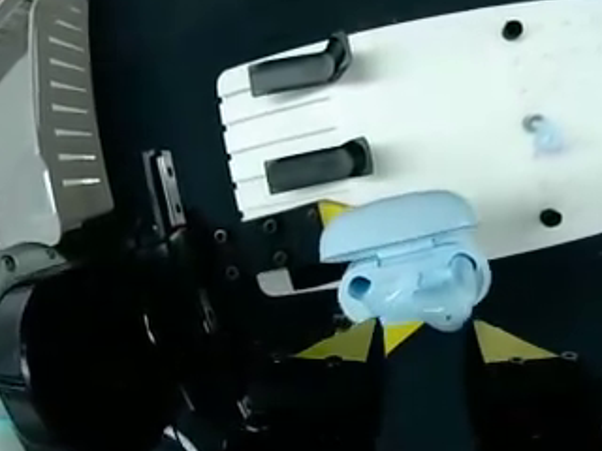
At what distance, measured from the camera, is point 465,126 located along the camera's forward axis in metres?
0.216

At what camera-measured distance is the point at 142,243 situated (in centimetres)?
15.3

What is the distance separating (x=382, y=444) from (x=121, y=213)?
288 mm

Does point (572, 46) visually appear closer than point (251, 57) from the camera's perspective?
Yes

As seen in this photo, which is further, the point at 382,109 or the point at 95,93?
the point at 95,93

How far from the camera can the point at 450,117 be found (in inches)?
8.59

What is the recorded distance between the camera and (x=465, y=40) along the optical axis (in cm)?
20.6

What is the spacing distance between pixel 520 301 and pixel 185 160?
0.261 metres

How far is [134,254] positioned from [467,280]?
0.126 m

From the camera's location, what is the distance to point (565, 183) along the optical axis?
0.661ft

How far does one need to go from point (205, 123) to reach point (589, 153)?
266mm

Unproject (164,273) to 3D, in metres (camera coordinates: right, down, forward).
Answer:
(-0.055, 0.020, 0.151)

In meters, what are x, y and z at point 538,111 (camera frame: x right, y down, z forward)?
(0.140, -0.068, 0.199)

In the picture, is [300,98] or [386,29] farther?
[300,98]

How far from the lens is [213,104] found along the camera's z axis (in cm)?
27.9

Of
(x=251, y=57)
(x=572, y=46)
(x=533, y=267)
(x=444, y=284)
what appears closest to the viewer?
(x=444, y=284)

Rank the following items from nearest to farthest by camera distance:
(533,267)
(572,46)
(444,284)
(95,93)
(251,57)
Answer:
(444,284) < (572,46) < (533,267) < (251,57) < (95,93)

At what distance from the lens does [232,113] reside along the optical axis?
0.266 metres

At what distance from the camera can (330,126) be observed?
244mm

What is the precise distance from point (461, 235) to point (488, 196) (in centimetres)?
12.4

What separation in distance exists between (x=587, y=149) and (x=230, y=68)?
9.86 inches

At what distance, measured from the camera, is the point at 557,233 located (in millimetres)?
209

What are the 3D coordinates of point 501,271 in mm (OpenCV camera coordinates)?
(128, 33, 233)
